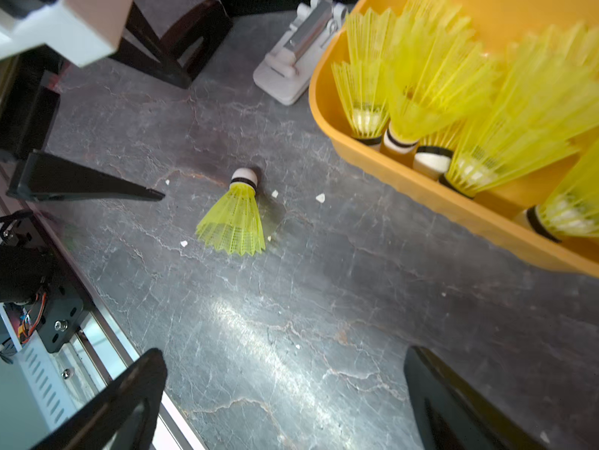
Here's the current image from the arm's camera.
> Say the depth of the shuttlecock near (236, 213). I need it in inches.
8.7 inches or so.
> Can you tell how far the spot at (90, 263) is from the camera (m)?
Approximately 0.305 meters.
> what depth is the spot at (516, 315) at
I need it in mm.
About 195 millimeters.
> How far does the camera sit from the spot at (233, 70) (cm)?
31.2 centimeters.
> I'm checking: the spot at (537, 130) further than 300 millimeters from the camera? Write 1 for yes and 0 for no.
0
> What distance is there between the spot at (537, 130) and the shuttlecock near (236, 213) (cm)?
About 20.4 centimeters, straight-line.
